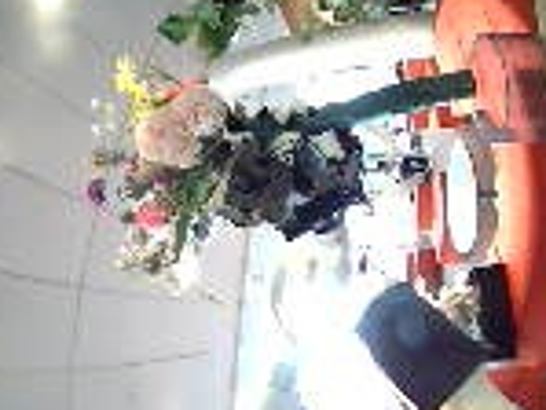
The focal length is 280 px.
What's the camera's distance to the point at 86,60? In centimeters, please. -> 153.7 cm
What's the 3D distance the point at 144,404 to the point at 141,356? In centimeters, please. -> 42.5 cm
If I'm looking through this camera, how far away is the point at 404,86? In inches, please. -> 10.7 in
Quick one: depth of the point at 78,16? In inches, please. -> 56.2 in
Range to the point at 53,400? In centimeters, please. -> 112.0 cm
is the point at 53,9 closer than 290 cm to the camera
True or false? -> True
